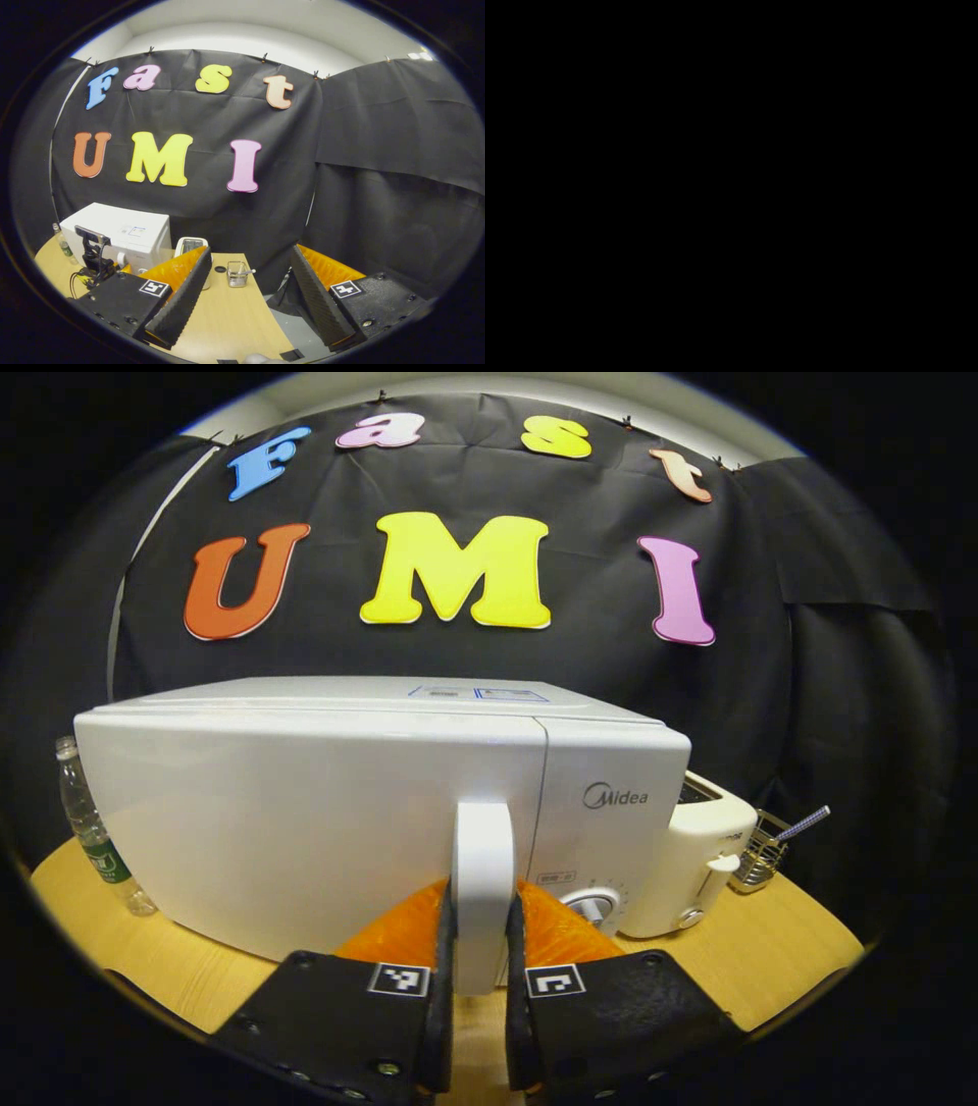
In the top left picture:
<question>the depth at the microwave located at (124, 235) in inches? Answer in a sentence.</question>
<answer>Looking through the camera, the microwave located at (124, 235) is about 15.5 inches away.</answer>
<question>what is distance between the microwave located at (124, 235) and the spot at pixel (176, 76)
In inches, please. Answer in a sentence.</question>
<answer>The segment joining the microwave located at (124, 235) and the spot at pixel (176, 76) has a length of 38.3 inches.</answer>
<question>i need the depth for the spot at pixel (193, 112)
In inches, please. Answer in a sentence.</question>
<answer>The spot at pixel (193, 112) sits 30.8 inches from the camera.</answer>
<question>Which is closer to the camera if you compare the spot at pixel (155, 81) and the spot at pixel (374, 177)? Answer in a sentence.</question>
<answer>Comparing the spot at pixel (155, 81) with the spot at pixel (374, 177), the nearer to the camera is the spot at pixel (374, 177).</answer>
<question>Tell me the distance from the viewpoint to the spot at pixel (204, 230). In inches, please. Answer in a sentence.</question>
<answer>The spot at pixel (204, 230) sits 33.1 inches from the camera.</answer>
